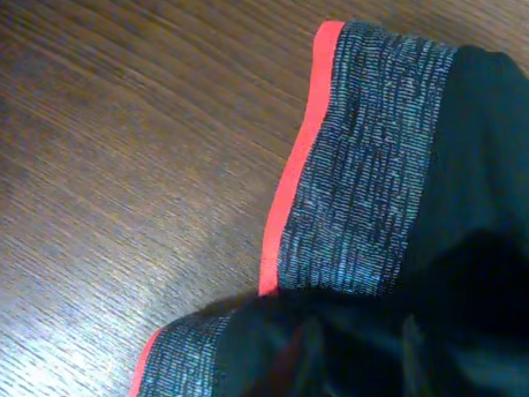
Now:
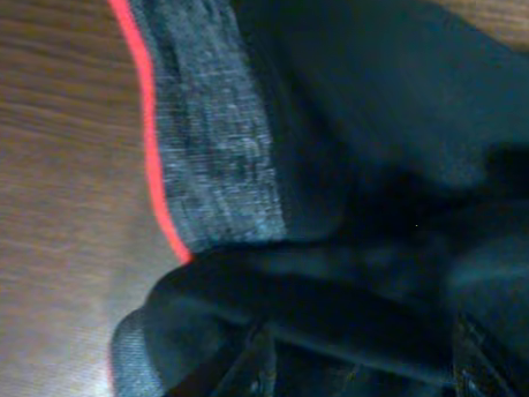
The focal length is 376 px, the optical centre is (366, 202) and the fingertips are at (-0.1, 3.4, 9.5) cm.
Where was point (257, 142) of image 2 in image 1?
[403, 214]
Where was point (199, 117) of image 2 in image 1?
[356, 171]
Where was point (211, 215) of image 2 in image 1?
[325, 260]
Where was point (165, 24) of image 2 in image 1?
[362, 84]
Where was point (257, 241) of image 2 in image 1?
[353, 299]
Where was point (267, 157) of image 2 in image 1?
[406, 231]
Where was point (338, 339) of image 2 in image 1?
out of view
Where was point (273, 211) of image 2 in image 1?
[388, 280]
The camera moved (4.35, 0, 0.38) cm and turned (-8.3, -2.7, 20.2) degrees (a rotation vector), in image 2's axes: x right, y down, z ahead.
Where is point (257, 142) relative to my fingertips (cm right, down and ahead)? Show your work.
Match in image 1: (403, 214)
Lens distortion: small
Without the rotation = (403, 214) rotated by (8.3, 2.7, -20.2) degrees = (413, 143)
Parallax in x = 413 - 257 = 156 px
Pixels from centre = 413 - 366 = 47 px
Depth = (focal length * move right - pixels from centre * move ahead) / parallax = (376 * 4.35 - 47 * 0.38) / 156 = (1635.6 - 17.86) / 156 = 1617.74 / 156 = 10.4 cm
Right of the camera = (x - centre x) * depth / focal length = (257 - 366) * 10.4 / 376 = -3.0 cm
Down from the camera = (y - centre y) * depth / focal length = (142 - 202) * 10.4 / 376 = -1.7 cm
From the fingertips = (right, down, depth) - fingertips = (-3.0, -1.7, 10.4) - (-0.1, 3.4, 9.5) = (-2.9, -5.1, 0.9) cm
Between the fingers? no
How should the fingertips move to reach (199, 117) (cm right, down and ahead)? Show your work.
Match in image 1: (356, 171)
Lens distortion: small
Without the rotation = (356, 171) rotated by (8.3, 2.7, -20.2) degrees = (353, 119)
Parallax in x = 353 - 199 = 154 px
Pixels from centre = 353 - 366 = -13 px
Depth = (focal length * move right - pixels from centre * move ahead) / parallax = (376 * 4.35 - (-13) * 0.38) / 154 = (1635.6 - (-4.94)) / 154 = 1640.54 / 154 = 10.7 cm
Right of the camera = (x - centre x) * depth / focal length = (199 - 366) * 10.7 / 376 = -4.8 cm
Down from the camera = (y - centre y) * depth / focal length = (117 - 202) * 10.7 / 376 = -2.4 cm
From the fingertips = (right, down, depth) - fingertips = (-4.8, -2.4, 10.7) - (-0.1, 3.4, 9.5) = (-4.7, -5.8, 1.2) cm
Between the fingers? no
